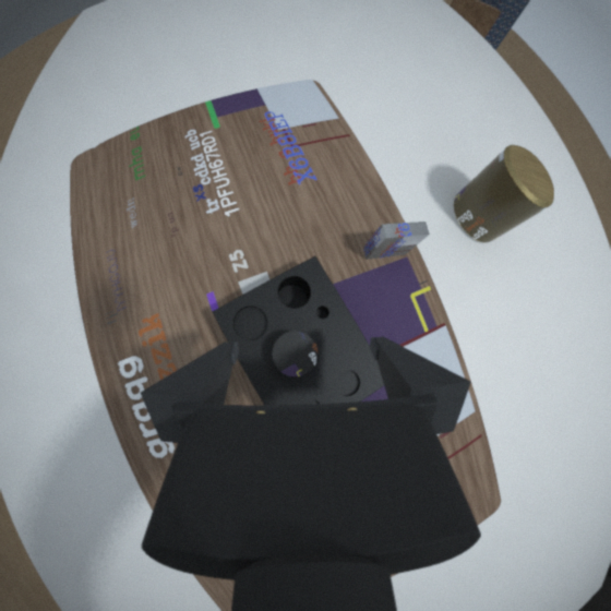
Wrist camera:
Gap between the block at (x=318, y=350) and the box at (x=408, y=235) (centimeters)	5
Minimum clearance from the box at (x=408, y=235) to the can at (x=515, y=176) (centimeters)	9
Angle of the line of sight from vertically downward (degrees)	12
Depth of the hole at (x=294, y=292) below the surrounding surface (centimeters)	3
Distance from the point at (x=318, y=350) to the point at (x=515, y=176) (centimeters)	24
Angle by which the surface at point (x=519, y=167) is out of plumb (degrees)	89
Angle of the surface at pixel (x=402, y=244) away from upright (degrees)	0
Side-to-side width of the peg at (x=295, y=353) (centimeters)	3
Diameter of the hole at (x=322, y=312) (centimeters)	1
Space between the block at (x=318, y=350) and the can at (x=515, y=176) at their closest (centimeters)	19
